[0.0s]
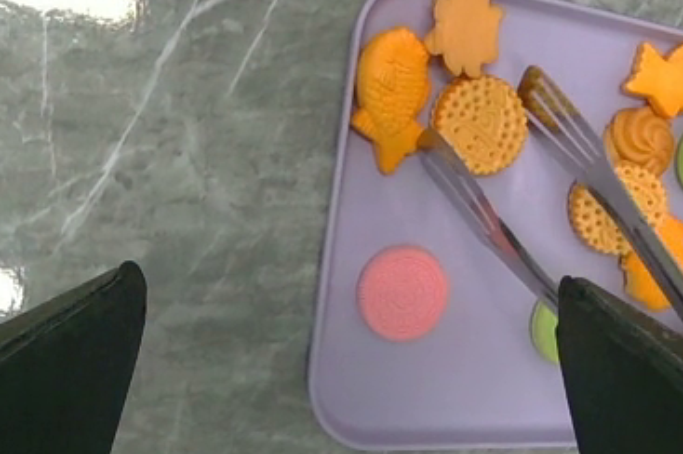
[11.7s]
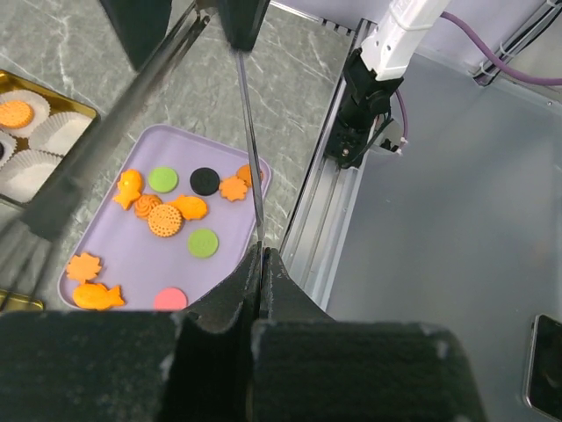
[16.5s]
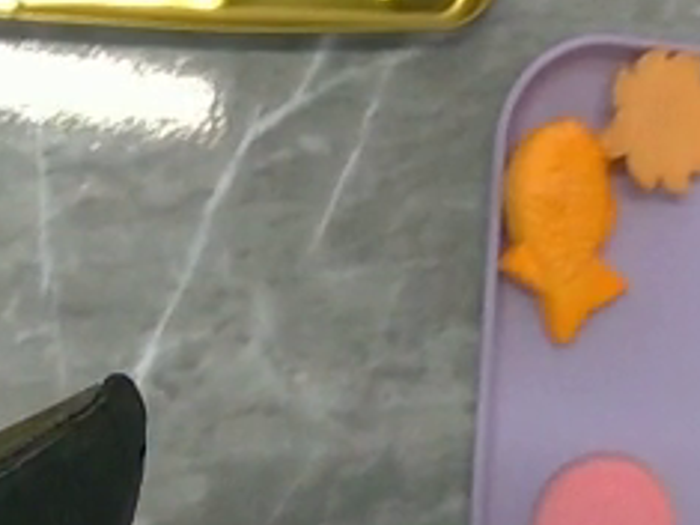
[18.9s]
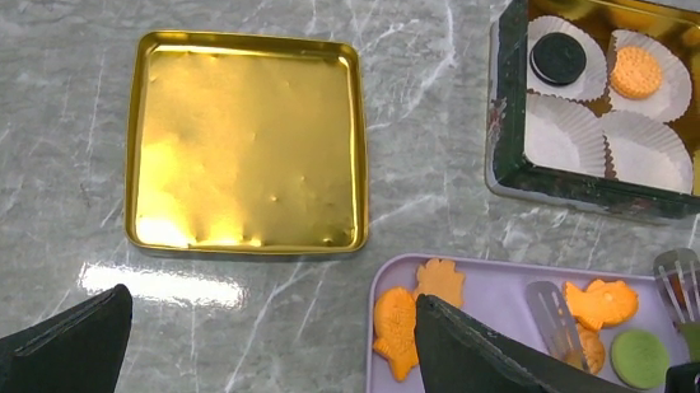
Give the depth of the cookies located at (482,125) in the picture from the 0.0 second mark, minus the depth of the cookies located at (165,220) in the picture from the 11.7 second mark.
-15.7 centimeters.
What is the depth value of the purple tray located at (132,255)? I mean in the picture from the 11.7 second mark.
48.5 centimeters.
